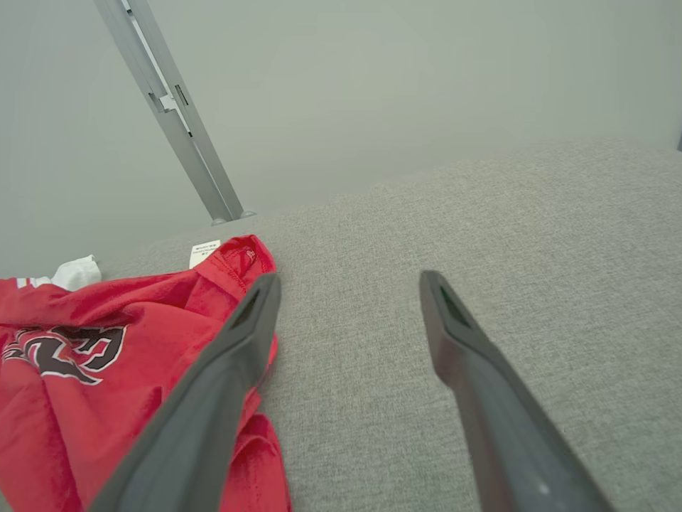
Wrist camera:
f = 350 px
Report the depth value at point (474, 437). Measure in m. Round it.
Answer:
0.07
Report the depth value at point (638, 479). Measure in m. Round it.
Answer:
0.13
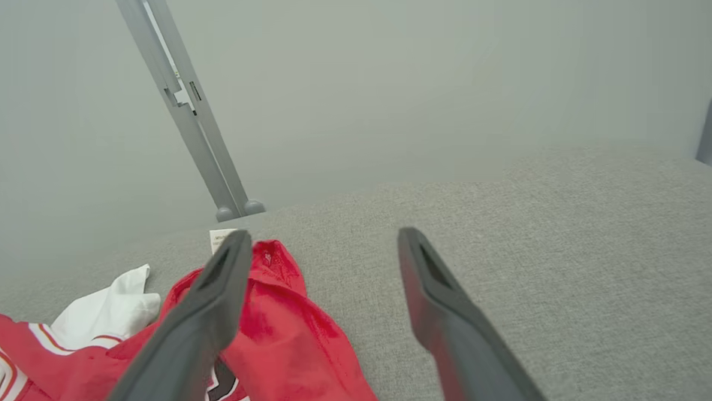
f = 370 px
Report the depth value at point (151, 309). Measure in m. Round it.
Answer:
0.30
Report the depth value at point (685, 174). Measure in m. Round it.
Answer:
0.36
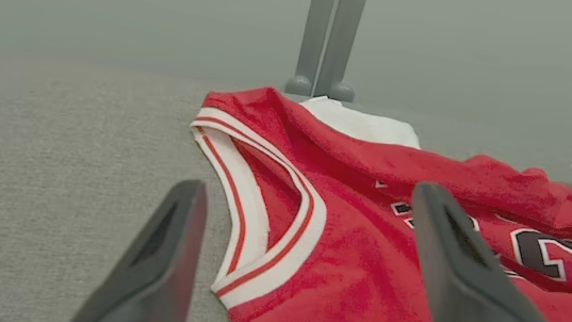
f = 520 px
Report the depth value at point (165, 61). Measure in m. Round it.
Answer:
0.77
Report the depth value at point (398, 174). Measure in m. Round it.
Answer:
0.33
